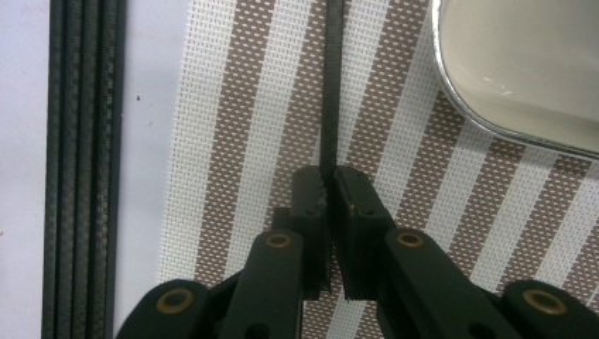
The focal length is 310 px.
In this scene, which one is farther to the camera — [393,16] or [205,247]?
[205,247]

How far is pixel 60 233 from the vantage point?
11.4cm

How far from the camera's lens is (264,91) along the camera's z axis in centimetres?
10.0

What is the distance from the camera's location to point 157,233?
11.5 cm

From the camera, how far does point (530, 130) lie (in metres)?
0.097

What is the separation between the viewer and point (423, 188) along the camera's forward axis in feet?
0.347

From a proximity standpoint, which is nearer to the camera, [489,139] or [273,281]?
[273,281]

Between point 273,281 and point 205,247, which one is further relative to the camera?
point 205,247

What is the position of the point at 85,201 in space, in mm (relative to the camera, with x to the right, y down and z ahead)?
(-77, 11, 110)

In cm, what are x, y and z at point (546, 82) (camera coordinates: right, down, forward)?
(7.6, -2.7, 9.4)

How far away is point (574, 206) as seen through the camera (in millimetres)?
105

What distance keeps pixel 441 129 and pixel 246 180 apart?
0.068 m

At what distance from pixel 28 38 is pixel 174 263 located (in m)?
0.090

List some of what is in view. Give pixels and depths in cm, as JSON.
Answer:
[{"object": "striped mat", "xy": [233, 141], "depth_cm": 10.5}]

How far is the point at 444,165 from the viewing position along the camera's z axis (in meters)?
0.103

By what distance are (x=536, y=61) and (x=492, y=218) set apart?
0.172 feet

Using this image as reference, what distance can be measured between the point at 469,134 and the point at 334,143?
44mm

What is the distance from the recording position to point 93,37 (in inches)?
3.75
